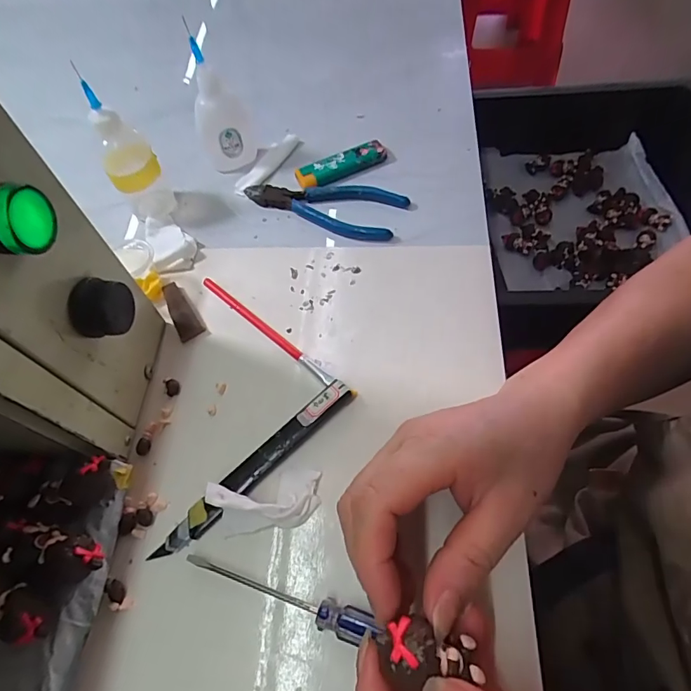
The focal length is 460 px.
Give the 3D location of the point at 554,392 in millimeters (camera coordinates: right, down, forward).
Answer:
(106, 24, 235)

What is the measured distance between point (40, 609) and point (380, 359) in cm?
22.7

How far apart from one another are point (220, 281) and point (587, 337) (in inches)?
9.92

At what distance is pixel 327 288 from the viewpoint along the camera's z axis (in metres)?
0.34

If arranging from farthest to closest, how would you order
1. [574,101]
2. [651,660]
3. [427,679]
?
[574,101]
[651,660]
[427,679]

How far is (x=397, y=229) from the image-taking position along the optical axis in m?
0.36

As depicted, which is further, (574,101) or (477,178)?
(574,101)

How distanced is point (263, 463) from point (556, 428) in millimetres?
159

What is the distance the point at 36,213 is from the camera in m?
0.19

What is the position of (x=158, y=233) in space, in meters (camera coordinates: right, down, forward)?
(-0.150, -0.090, 0.370)

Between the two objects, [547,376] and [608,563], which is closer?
[547,376]

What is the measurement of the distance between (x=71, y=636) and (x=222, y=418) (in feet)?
0.43

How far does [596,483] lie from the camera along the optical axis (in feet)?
1.23

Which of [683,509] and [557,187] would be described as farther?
[557,187]

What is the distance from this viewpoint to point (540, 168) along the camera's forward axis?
74.6 centimetres

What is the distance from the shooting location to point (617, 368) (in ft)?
0.86

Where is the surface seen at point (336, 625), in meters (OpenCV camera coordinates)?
(-0.004, 0.138, 0.227)

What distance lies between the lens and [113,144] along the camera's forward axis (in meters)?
0.33

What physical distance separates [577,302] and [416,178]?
25.6 cm

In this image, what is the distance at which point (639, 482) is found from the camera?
0.926ft

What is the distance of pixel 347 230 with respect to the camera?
1.171ft

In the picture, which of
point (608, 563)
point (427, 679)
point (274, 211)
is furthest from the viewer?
point (274, 211)

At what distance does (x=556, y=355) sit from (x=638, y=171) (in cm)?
61.9
